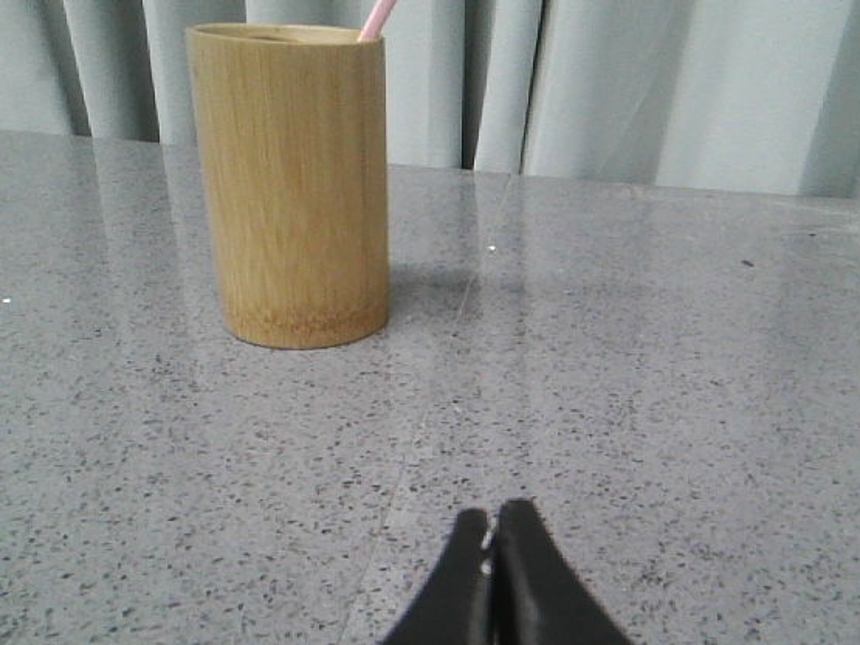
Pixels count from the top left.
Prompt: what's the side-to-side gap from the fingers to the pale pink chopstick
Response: left by 5.5 cm

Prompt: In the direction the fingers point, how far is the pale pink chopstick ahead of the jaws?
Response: 24.0 cm

